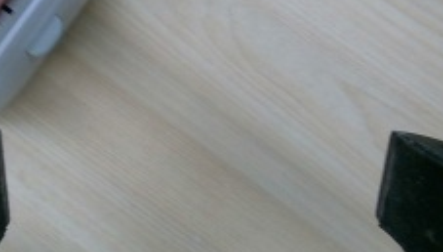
- So how far is the spot at [92, 48] from the spot at [108, 59] (centimeters)? Roughly is fine. Just the number.
= 1
- From where this photo was taken, how far away is the spot at [92, 48] (centimeters)? Roughly is fine. Just the number.
= 22
- Using depth, how far is the spot at [96, 112] from the spot at [34, 239] (centimeters)? Roughly is fine. Just the number.
= 8
